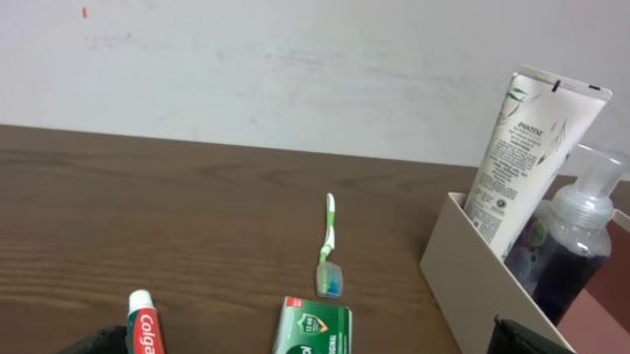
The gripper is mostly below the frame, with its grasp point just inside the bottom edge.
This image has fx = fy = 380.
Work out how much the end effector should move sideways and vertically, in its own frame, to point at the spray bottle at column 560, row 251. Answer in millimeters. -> Right 206 millimeters; down 89 millimeters
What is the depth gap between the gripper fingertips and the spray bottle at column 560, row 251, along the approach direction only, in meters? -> 0.183 meters
